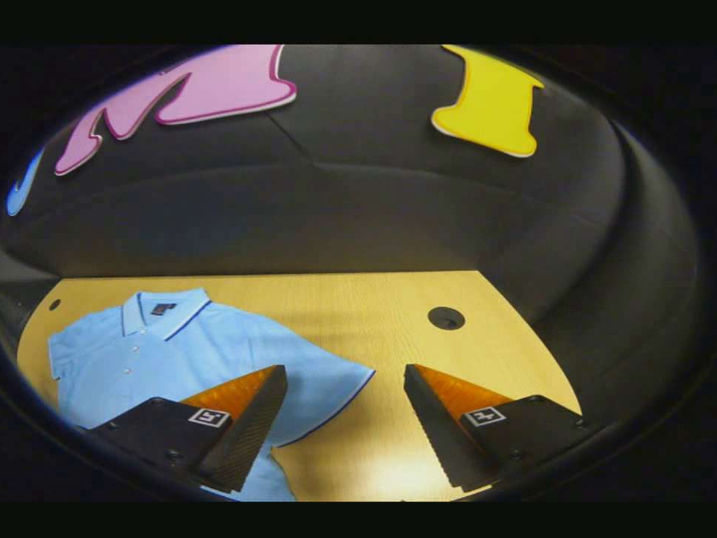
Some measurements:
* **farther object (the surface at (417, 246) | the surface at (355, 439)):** the surface at (417, 246)
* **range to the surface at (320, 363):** 229 mm
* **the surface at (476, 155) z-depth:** 236 mm
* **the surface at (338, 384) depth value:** 207 mm
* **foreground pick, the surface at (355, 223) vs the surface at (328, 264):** the surface at (355, 223)
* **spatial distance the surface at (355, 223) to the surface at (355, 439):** 309 mm
